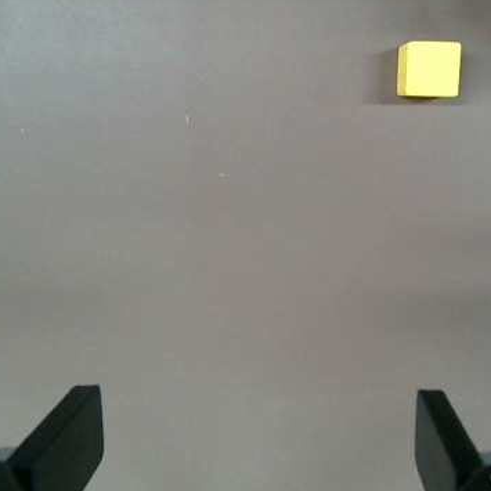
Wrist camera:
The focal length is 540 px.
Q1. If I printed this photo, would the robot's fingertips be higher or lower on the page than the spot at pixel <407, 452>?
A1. higher

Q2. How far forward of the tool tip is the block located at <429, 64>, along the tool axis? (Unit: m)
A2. ~0.348 m

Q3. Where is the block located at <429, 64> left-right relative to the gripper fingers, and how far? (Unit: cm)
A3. right: 13.4 cm

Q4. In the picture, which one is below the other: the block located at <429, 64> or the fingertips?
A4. the fingertips

